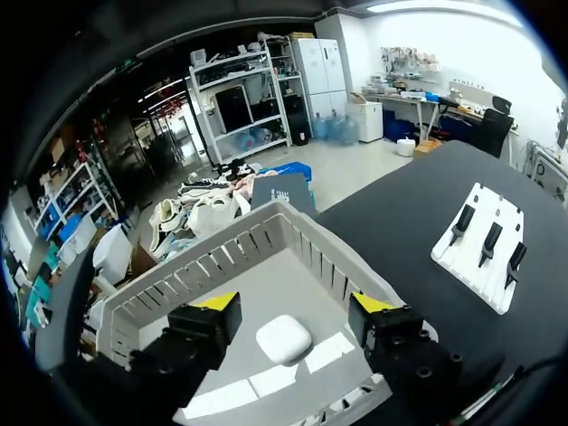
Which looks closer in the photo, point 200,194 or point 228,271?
point 228,271

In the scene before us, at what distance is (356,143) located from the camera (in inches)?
103.08

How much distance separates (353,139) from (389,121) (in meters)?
0.745

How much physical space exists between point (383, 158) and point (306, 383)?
96.47 inches

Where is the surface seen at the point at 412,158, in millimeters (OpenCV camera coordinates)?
(1618, -720, 1958)

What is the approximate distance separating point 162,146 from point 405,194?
420.1 cm

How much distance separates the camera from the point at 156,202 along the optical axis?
9.272 feet

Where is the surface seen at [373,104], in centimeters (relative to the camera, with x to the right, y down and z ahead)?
(125.8, -159.5, 221.2)

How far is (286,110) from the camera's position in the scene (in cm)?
278.8

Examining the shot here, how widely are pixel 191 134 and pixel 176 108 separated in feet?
2.174

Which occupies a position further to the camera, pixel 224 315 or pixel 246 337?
pixel 246 337

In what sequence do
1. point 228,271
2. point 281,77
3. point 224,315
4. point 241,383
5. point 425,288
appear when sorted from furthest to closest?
point 281,77, point 228,271, point 425,288, point 241,383, point 224,315

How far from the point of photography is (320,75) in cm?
255.8

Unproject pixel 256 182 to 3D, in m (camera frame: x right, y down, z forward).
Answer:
(-0.109, -0.122, 0.744)

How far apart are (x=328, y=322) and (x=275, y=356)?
7.2cm

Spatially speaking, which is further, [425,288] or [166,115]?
[166,115]

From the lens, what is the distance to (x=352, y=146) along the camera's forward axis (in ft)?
8.418

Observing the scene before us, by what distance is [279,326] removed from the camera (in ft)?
0.555

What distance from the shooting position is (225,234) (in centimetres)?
23.8

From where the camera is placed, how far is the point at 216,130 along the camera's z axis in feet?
8.749

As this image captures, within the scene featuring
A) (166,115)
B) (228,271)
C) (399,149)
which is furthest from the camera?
(166,115)

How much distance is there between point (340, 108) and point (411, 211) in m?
3.390

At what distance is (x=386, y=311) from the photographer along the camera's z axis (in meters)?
0.078
